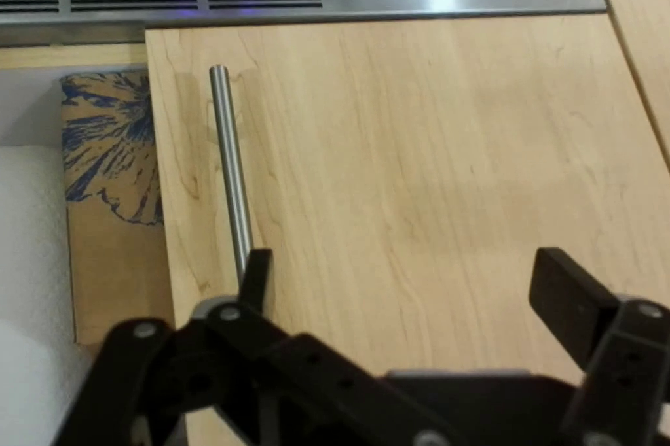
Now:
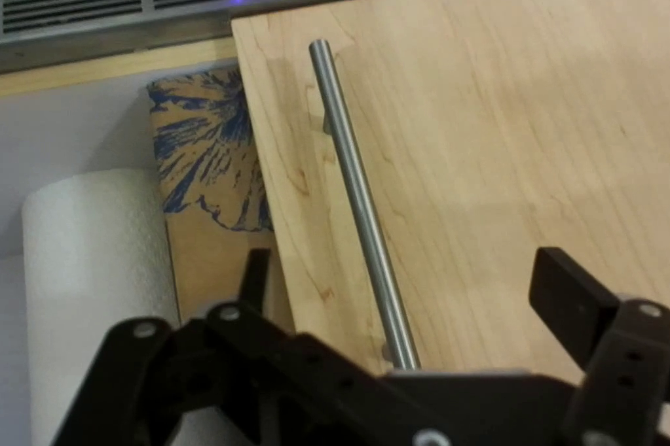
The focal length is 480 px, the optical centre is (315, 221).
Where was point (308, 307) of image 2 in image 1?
[187, 296]
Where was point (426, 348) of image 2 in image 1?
hidden
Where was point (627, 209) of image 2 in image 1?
[463, 235]
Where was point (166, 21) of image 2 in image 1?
[82, 23]
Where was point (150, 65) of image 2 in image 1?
[65, 60]
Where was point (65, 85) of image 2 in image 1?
out of view
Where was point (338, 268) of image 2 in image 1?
[217, 266]
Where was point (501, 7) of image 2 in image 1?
[388, 49]
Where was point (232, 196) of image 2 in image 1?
[131, 191]
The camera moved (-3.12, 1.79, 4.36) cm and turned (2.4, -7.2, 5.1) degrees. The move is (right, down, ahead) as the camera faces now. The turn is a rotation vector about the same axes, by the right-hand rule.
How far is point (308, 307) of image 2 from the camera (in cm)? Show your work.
In image 1: (187, 296)
Lens distortion: small
Without the rotation = (187, 296) rotated by (-2.4, 7.2, -5.1) degrees = (257, 323)
Shift in x = 257 - 308 = -51 px
Pixels from centre = 257 - 315 = -58 px
Depth = (focal length * move right - pixels from centre * move ahead) / shift = (480 * (-3.12) - (-58) * 4.36) / (-51) = (-1497.6 - (-252.88)) / (-51) = -1244.72 / (-51) = 24.4 cm
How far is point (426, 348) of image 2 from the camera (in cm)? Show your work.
In image 1: hidden, so can't triangulate
Depth ≈ 23.4 cm
